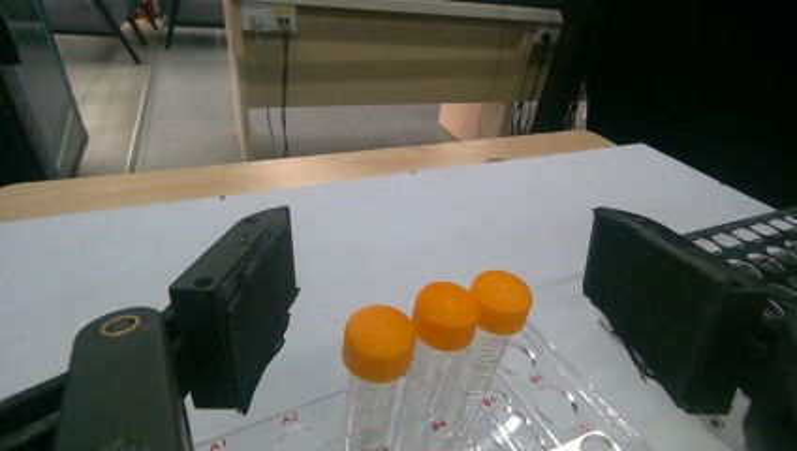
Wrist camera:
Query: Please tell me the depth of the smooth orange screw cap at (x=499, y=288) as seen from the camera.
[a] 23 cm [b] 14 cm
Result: b
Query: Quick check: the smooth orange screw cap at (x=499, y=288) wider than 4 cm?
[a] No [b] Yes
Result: a
